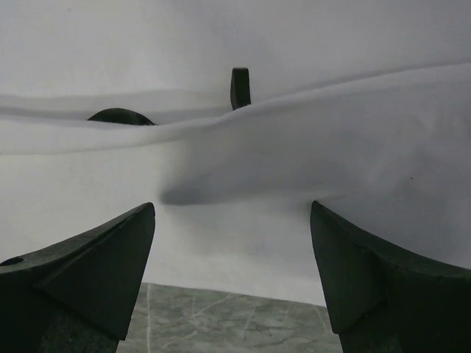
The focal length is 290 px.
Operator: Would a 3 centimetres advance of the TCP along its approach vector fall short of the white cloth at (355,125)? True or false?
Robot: False.
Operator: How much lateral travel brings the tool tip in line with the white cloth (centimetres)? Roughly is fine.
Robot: right: 6
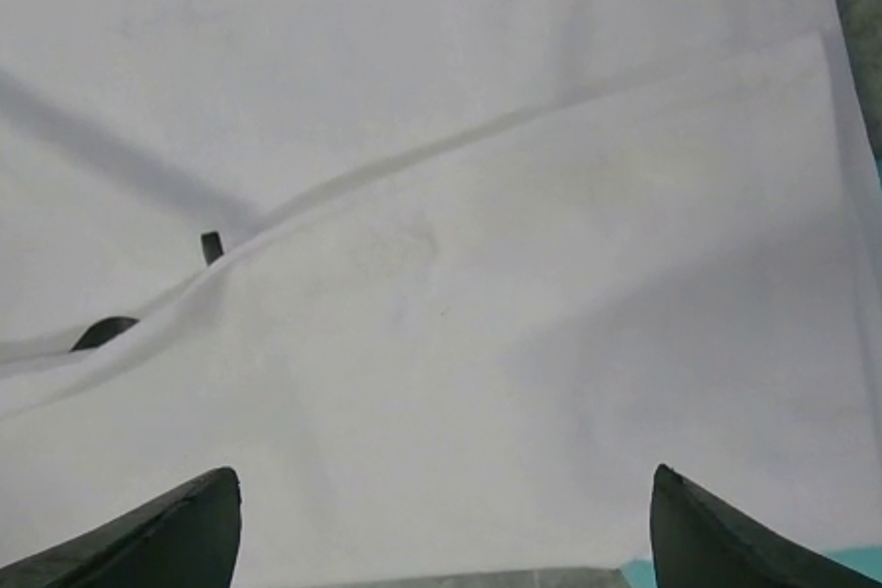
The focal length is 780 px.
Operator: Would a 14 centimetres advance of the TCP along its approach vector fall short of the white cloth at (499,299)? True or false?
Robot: False.
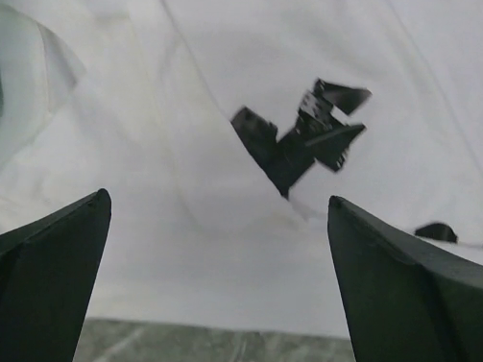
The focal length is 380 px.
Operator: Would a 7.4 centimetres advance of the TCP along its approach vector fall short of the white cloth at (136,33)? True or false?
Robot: True.
